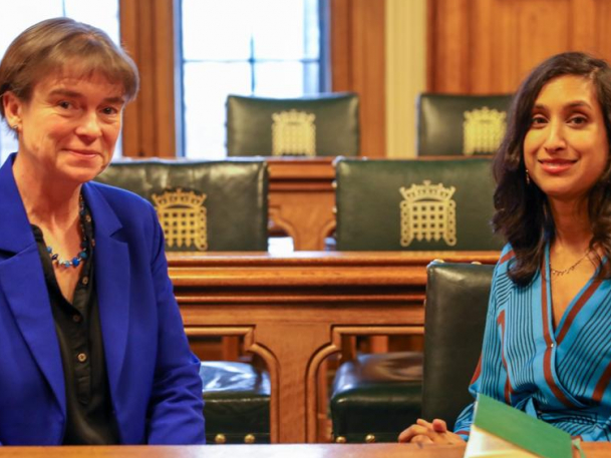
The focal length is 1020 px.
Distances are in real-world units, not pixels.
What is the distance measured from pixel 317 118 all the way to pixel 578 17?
205 cm

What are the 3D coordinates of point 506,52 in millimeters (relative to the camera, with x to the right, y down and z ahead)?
(1203, -1059, 6122)

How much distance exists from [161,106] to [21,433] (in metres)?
4.81

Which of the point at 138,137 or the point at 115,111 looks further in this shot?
the point at 138,137

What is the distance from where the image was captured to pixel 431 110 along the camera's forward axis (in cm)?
473

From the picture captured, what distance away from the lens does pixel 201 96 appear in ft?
21.1

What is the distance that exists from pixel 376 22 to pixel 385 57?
0.71 feet

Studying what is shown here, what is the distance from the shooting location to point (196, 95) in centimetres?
642

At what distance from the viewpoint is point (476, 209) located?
10.6ft

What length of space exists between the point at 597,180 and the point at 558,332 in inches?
10.2

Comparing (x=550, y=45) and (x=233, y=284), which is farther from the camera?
(x=550, y=45)

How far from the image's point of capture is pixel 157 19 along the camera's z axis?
618 cm

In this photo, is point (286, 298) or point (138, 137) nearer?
point (286, 298)

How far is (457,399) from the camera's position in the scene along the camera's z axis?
6.15ft

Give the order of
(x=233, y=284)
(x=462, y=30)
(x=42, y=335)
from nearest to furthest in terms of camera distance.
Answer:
(x=42, y=335) < (x=233, y=284) < (x=462, y=30)

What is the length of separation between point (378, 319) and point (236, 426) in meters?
0.40

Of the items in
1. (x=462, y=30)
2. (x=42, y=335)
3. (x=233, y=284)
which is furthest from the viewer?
(x=462, y=30)

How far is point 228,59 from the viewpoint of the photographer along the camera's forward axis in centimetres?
638

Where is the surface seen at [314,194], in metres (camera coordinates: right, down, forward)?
(0.04, -0.14, 4.33)

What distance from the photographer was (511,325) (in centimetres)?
170

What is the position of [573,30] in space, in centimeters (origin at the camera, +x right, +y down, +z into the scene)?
(160, -119, 610)

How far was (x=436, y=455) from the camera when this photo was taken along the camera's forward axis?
3.95 ft

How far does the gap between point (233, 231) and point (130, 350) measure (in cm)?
165
